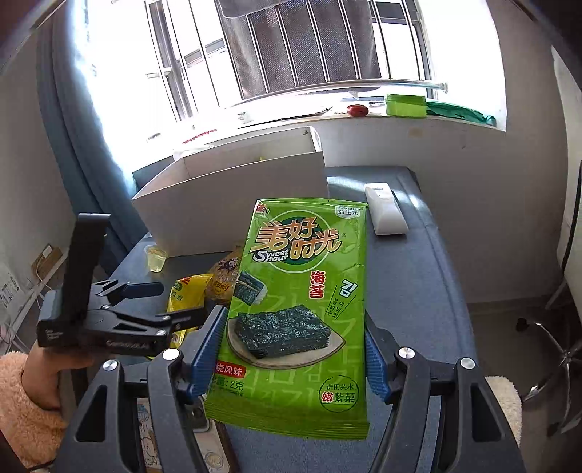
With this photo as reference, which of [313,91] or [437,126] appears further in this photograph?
[313,91]

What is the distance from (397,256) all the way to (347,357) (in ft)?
0.62

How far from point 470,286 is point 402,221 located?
2.158 feet

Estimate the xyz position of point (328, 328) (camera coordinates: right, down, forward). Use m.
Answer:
(0.019, 0.036, 0.097)

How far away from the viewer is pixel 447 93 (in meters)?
0.54

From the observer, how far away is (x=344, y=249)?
119 millimetres

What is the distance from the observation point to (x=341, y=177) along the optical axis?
44.1cm

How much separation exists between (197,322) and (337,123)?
0.47m

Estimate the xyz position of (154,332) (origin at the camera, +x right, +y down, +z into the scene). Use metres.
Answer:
(-0.098, 0.061, 0.137)

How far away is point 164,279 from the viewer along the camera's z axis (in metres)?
0.30

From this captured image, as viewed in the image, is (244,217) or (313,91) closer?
(244,217)

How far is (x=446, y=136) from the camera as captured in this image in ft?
1.20

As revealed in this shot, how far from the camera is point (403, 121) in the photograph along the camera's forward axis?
0.38m

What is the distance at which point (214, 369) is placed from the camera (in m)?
0.09

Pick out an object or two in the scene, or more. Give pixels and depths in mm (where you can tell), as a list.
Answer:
- open white box (232, 196): 258 mm
- fleece sleeve (25, 407)
- white remote (385, 211): 272 mm
- green seaweed packet (302, 291): 110 mm

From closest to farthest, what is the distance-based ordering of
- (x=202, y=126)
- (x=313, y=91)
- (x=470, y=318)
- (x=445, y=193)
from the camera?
(x=470, y=318) < (x=445, y=193) < (x=313, y=91) < (x=202, y=126)

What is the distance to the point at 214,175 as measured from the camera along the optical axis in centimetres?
24.2

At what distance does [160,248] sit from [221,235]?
12.1 cm
